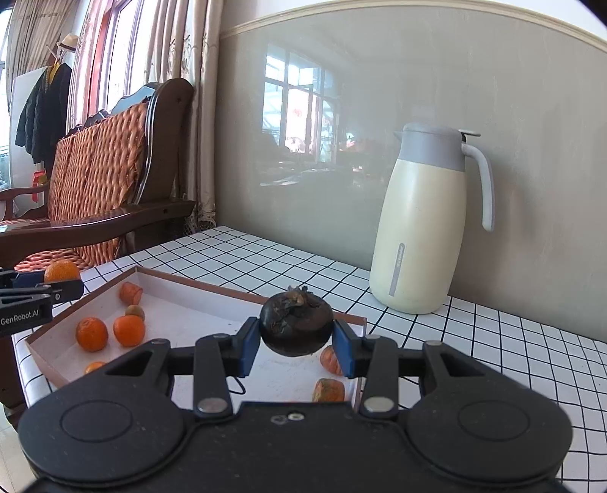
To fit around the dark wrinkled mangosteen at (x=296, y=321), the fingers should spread 36 millimetres.
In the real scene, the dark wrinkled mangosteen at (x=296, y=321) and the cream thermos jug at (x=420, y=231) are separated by 286 millimetres, point to point.
